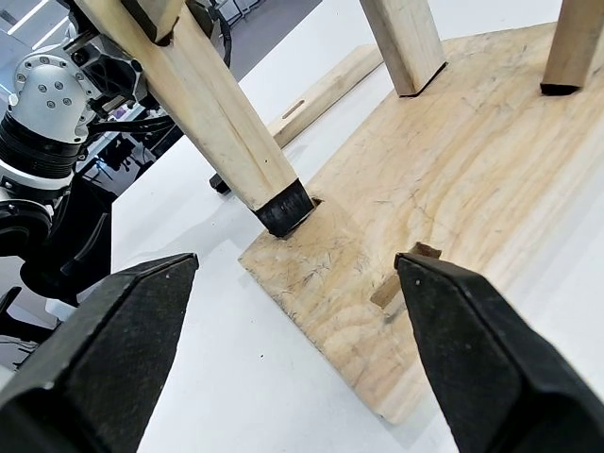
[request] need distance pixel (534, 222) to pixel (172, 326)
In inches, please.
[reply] 5.4
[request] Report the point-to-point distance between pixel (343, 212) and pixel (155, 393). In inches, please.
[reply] 5.3
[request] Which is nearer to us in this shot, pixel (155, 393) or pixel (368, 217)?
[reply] pixel (155, 393)
